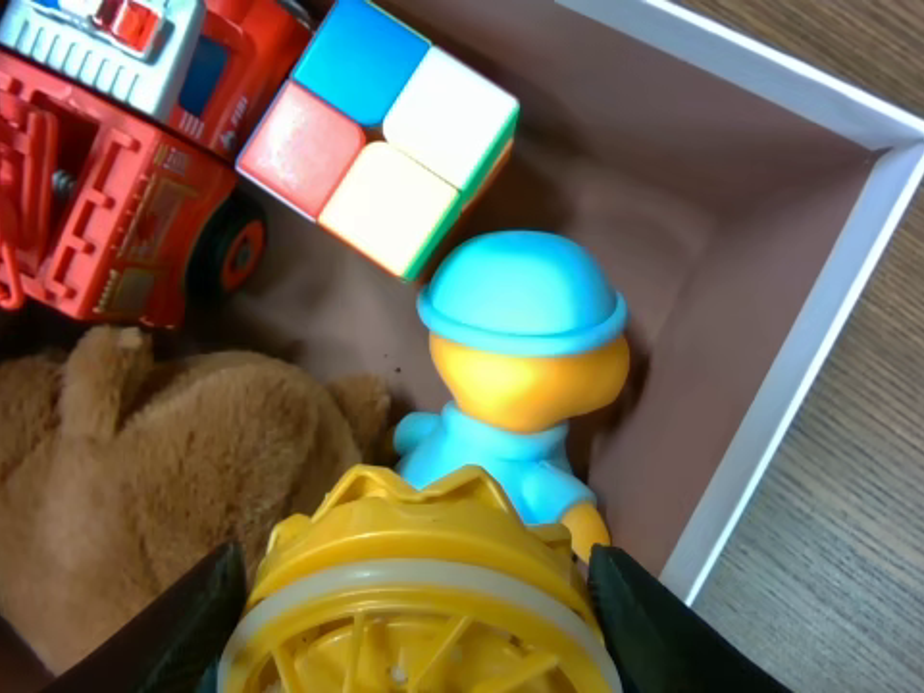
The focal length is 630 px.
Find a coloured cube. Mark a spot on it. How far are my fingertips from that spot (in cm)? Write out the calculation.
Where the fingertips would meet: at (424, 574), depth: about 9.5 cm
Coloured cube: at (305, 143), depth: about 14.9 cm
Ahead = object depth - fingertip depth = 14.9 - 9.5 = 5.4 cm
Right of the fingertips: about -2.9 cm
Down from the fingertips: about -8.3 cm
Total distance = sqrt(ahead^2 + right^2 + down^2) = sqrt(5.4^2 + (-2.9)^2 + (-8.3)^2) = 10.3 cm
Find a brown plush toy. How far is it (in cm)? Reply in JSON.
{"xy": [120, 461], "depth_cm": 13.5}
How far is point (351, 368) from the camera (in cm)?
20.4
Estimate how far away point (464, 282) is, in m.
0.15
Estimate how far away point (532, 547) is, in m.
0.08
